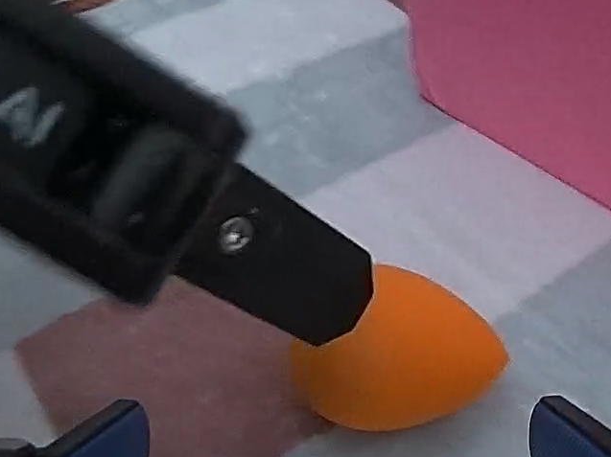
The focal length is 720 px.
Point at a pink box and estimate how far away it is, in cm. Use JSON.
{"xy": [607, 40], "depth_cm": 17.6}
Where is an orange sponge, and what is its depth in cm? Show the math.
Location: (421, 355)
Edge pixels: (330, 420), (461, 300)
Span in the image = sqrt((461 - 330)^2 + (420 - 300)^2) = 178 px
Real span ≈ 4.1 cm
Depth = focal length * real span / span in the image = 720 * 4.1 / 178 = 16.6 cm
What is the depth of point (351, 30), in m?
0.293
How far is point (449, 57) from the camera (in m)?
0.232
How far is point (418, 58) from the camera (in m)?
0.246
